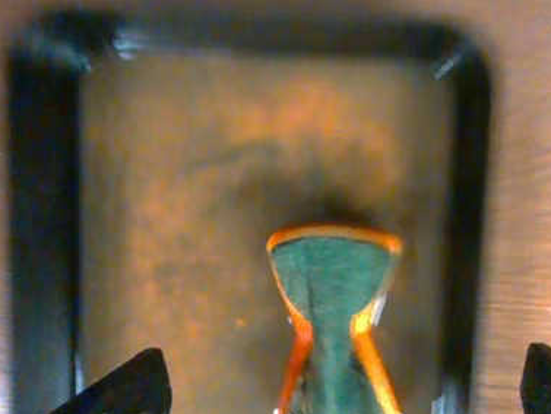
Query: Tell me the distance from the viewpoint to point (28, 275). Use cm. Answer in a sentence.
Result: The distance between the lens and point (28, 275) is 21.0 centimetres.
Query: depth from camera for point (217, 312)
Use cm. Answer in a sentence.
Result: The camera sees point (217, 312) at a depth of 22.6 centimetres.
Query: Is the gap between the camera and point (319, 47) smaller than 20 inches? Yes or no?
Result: Yes
